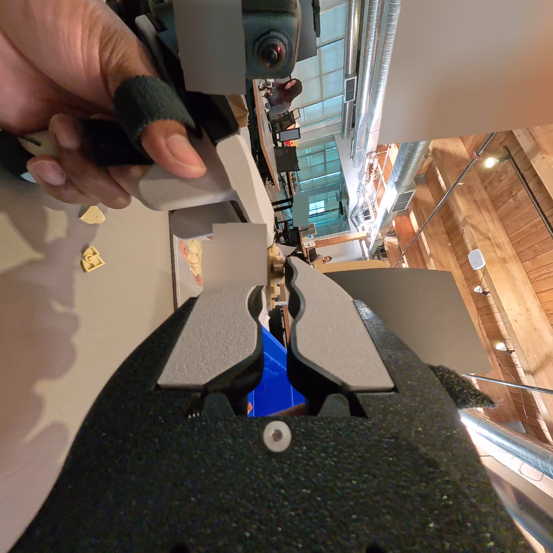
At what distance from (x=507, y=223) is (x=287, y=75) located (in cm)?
413.5

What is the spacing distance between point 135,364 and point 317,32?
594.5 centimetres

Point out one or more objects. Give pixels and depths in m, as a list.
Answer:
- grey table [126,299]: 0.206 m

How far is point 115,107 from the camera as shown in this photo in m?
0.103

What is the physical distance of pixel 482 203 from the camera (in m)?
3.220

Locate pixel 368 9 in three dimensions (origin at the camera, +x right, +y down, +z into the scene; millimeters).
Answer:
(1652, -4796, 4165)

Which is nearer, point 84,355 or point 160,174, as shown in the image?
point 160,174

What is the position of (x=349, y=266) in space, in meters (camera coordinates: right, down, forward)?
(0.206, -0.028, 0.655)

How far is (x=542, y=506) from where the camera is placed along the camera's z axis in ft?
7.664

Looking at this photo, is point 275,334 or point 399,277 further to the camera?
point 275,334

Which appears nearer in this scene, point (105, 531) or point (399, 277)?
point (105, 531)

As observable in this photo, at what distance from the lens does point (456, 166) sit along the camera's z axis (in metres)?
3.426

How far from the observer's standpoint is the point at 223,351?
2.86 inches

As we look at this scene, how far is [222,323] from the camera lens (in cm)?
8.3

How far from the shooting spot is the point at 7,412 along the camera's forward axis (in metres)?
0.122

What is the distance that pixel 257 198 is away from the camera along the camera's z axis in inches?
4.60

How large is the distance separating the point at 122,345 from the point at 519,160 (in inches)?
161.03

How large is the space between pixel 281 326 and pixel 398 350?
1.854 m
